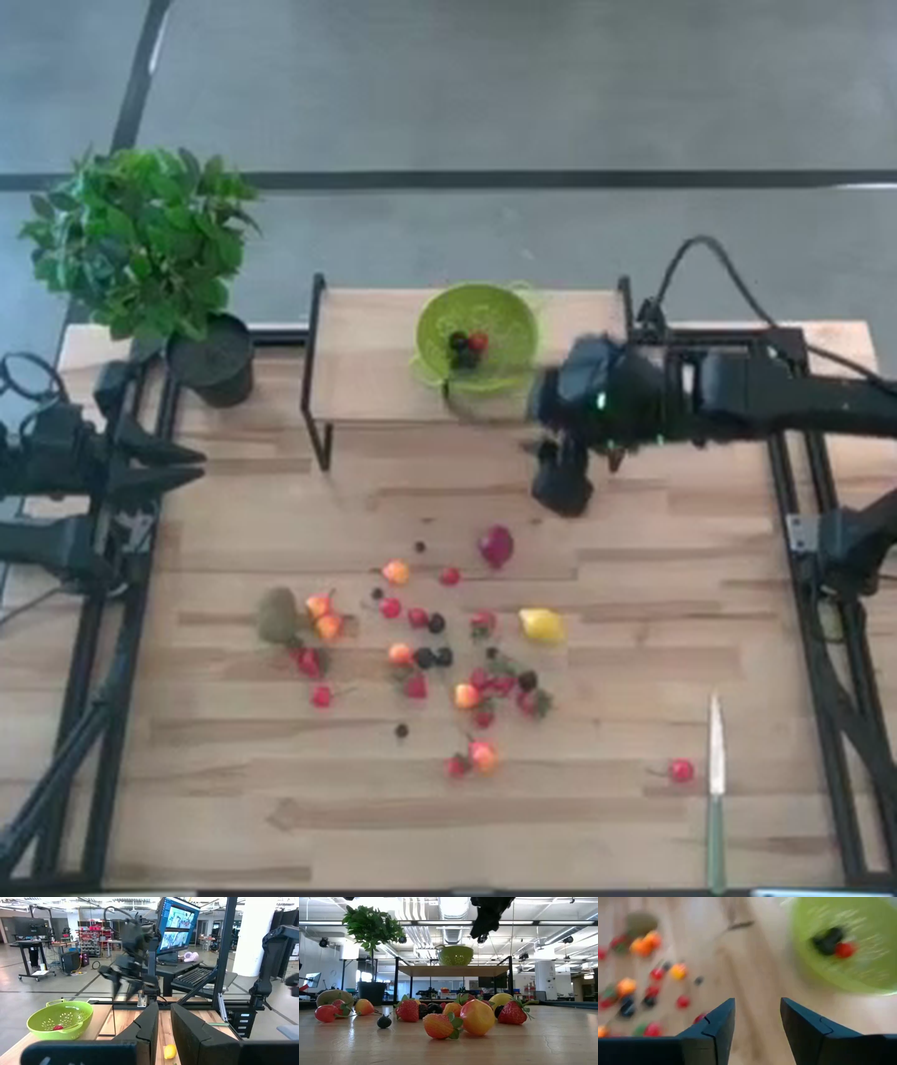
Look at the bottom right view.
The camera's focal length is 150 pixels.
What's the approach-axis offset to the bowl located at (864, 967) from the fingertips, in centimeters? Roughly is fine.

10 centimeters

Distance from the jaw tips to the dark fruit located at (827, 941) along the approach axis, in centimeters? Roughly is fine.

12 centimeters

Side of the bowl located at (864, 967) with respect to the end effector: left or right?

Right

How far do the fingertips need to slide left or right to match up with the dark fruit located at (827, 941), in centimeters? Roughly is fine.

Right: 10 centimeters

